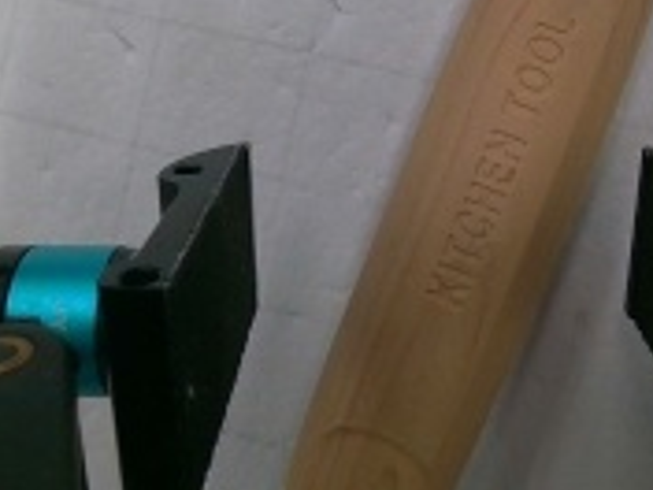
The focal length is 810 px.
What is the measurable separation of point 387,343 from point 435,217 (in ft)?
0.056

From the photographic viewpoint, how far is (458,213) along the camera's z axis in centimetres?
10.0

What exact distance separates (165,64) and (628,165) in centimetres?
7.1

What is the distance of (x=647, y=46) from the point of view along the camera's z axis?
0.112 m

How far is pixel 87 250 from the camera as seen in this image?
0.268 feet

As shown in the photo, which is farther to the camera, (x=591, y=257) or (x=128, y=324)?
(x=591, y=257)

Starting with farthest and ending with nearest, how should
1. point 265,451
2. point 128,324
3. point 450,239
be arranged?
point 265,451 > point 450,239 > point 128,324

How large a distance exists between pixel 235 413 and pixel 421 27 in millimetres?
64

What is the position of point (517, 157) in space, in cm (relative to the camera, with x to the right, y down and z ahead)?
(2.4, -1.1, 9.9)

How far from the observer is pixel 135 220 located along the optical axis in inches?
4.94

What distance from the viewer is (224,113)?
0.400 feet

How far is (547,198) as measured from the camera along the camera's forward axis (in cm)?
10.0

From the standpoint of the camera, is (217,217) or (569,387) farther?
(569,387)

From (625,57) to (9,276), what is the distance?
7.7 centimetres

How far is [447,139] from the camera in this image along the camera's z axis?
0.333ft

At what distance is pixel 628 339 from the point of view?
0.379 ft

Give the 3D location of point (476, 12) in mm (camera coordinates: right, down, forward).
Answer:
(20, -31, 103)

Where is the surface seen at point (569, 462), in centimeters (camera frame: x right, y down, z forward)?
(3.5, 3.1, 11.8)

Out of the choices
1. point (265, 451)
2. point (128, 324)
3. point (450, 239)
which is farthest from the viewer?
point (265, 451)

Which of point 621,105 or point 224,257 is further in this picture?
point 621,105

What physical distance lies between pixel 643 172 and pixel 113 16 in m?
0.082

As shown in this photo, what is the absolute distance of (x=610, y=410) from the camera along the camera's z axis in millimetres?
117
